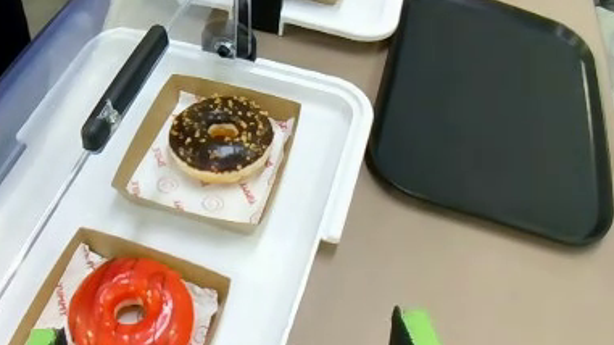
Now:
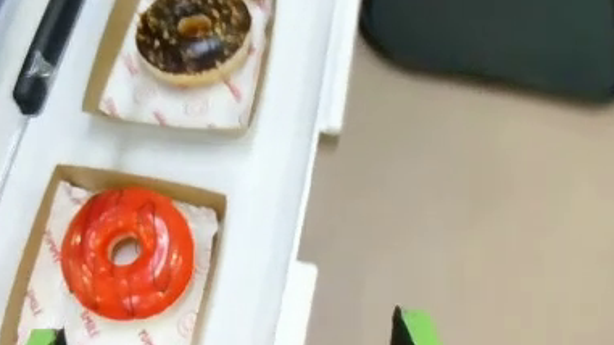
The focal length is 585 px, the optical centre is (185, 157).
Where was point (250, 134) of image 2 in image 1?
[258, 234]
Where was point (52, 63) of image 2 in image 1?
[119, 113]
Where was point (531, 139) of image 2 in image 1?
[507, 271]
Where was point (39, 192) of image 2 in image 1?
[58, 250]
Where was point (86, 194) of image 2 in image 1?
[101, 259]
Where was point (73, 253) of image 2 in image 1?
[82, 306]
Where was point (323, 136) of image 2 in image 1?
[322, 243]
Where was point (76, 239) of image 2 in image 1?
[88, 294]
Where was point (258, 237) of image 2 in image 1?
[252, 324]
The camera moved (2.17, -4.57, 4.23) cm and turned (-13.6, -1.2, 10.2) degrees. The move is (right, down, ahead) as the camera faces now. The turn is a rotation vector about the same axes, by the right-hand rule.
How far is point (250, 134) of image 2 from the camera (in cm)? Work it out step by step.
In image 1: (258, 234)
Lens distortion: small
Corrected for the turn = (258, 234) rotated by (13.6, 1.2, -10.2) degrees = (271, 80)
Disparity in y = 80 - 134 = -54 px
Pixels from centre = 80 - 157 = -77 px
Depth = (focal length * move down - pixels from centre * move ahead) / disparity = (585 * (-4.57) - (-77) * 4.23) / (-54) = (-2673.45 - (-325.71)) / (-54) = -2347.74 / (-54) = 43.5 cm
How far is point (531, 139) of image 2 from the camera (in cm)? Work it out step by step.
In image 1: (507, 271)
Lens distortion: too large to triangulate
Estimated depth ≈ 40.4 cm
